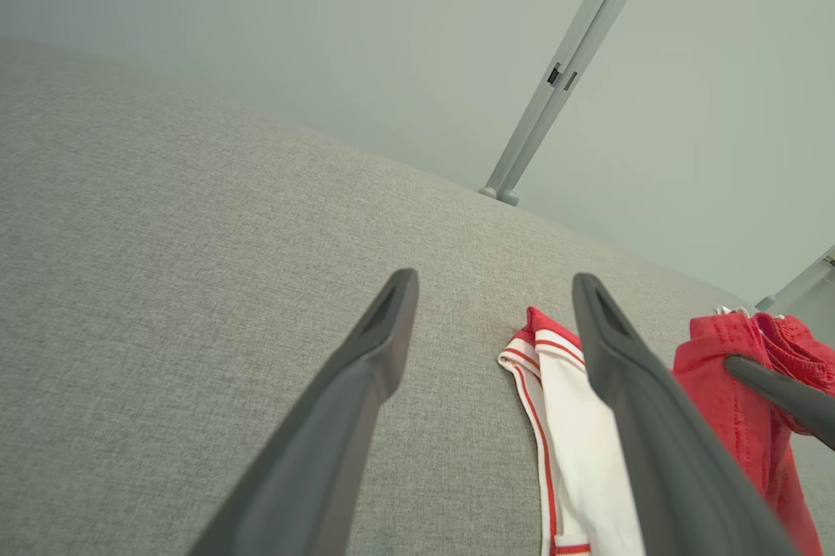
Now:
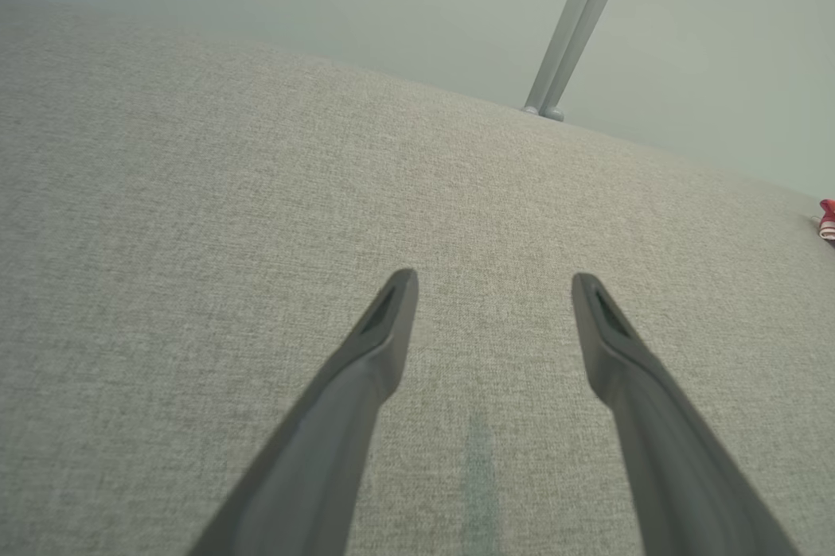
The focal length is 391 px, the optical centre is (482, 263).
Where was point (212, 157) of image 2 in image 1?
[225, 199]
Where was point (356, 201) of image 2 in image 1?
[330, 244]
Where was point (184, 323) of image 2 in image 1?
[193, 313]
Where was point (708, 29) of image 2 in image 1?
[639, 143]
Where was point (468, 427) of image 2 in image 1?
[391, 411]
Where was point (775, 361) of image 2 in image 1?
hidden
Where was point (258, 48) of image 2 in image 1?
[267, 118]
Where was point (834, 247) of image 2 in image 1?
hidden
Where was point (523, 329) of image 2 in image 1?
[444, 350]
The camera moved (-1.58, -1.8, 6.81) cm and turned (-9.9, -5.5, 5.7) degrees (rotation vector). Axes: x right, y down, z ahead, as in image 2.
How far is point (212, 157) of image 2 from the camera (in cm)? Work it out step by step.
In image 1: (225, 199)
Lens distortion: small
Without the rotation = (225, 199) rotated by (9.9, 5.5, -5.7) degrees = (259, 157)
Parallax in x = 259 - 212 = 47 px
Pixels from centre = 259 - 482 = -223 px
Depth = (focal length · move right - pixels from centre · move ahead) / parallax = (391 · (-1.58) - (-223) · 6.81) / 47 = (-617.78 - (-1518.63)) / 47 = 900.85 / 47 = 19.2 cm
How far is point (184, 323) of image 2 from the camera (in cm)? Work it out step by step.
In image 1: (193, 313)
Lens distortion: small
Without the rotation = (193, 313) rotated by (9.9, 5.5, -5.7) degrees = (253, 269)
Parallax in x = 253 - 184 = 69 px
Pixels from centre = 253 - 482 = -229 px
Depth = (focal length · move right - pixels from centre · move ahead) / parallax = (391 · (-1.58) - (-229) · 6.81) / 69 = (-617.78 - (-1559.49)) / 69 = 941.71 / 69 = 13.6 cm
